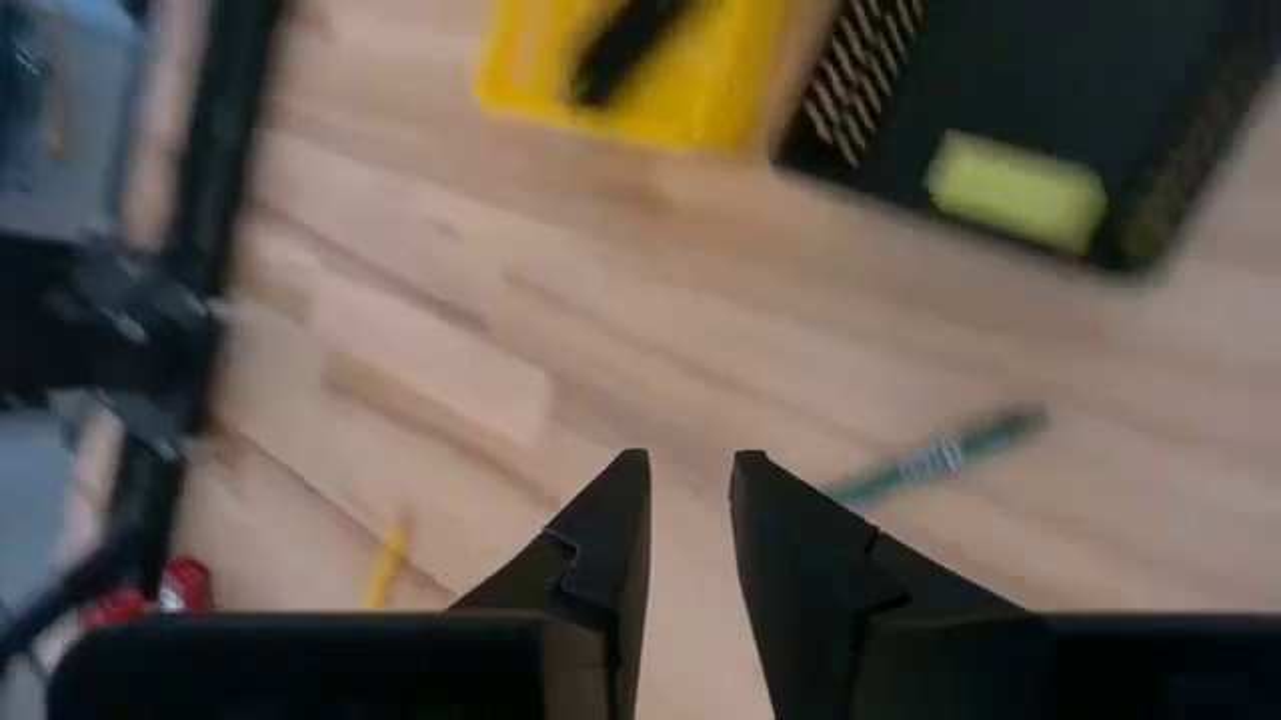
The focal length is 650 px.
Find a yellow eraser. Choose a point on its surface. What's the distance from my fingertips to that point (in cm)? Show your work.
Where the fingertips would meet: pixel (697, 475), depth ≈ 10.9 cm
Yellow eraser: pixel (1003, 187), depth ≈ 21.8 cm
Ahead = object depth - fingertip depth = 21.8 - 10.9 = 10.9 cm
Right of the fingertips ≈ 11.5 cm
Down from the fingertips ≈ -7.9 cm
Straight-line distance = √(ahead² + right² + down²) = √(10.9² + 11.5² + (-7.9)²) = 17.7 cm
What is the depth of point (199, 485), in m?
0.49
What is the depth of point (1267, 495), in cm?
18.9
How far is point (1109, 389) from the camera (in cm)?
20.8
